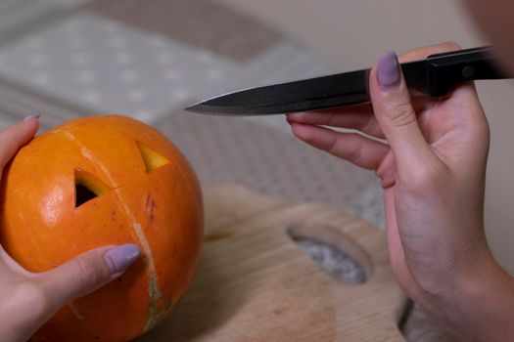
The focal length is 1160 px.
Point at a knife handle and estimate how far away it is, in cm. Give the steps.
Position in the image: (460, 68)
Endpoints: (427, 75), (493, 62)
Apparent size = sqrt((493 - 427)**2 + (75 - 62)**2) = 67 px
Actual size ~ 3.3 cm
Distance from the camera = focal length * actual size / apparent size = 1160 * 3.3 / 67 = 57.1 cm
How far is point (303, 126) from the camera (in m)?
0.636
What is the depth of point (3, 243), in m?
0.565
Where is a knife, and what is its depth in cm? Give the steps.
Position in the image: (353, 85)
Endpoints: (186, 108), (494, 64)
Apparent size = sqrt((494 - 186)**2 + (108 - 64)**2) = 311 px
Actual size ~ 15.8 cm
Distance from the camera = focal length * actual size / apparent size = 1160 * 15.8 / 311 = 58.9 cm
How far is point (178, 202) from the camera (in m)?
0.583
